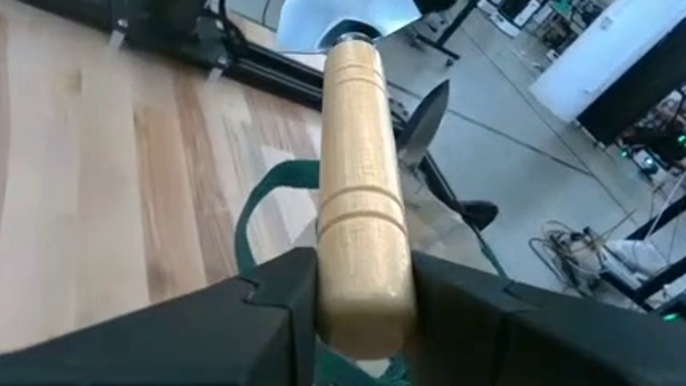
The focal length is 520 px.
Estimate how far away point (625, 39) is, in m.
4.535
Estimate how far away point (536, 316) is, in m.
0.056
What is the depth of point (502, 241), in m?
3.058
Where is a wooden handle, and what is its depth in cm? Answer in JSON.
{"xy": [366, 285], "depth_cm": 8.1}
